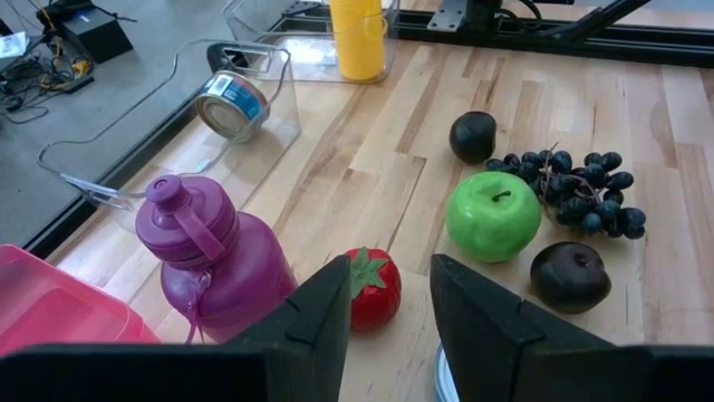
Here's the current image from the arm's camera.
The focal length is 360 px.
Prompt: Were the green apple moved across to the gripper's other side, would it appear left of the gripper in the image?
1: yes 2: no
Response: 1

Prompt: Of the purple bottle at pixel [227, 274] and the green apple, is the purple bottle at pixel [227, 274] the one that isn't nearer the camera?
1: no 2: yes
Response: 1

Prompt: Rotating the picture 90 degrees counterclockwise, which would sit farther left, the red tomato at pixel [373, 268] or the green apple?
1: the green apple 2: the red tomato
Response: 1

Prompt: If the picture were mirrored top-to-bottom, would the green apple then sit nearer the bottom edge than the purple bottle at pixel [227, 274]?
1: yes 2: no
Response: 1

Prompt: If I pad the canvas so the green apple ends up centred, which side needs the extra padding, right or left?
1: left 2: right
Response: 2

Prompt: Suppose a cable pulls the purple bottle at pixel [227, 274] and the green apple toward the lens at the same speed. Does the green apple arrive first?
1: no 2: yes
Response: 1

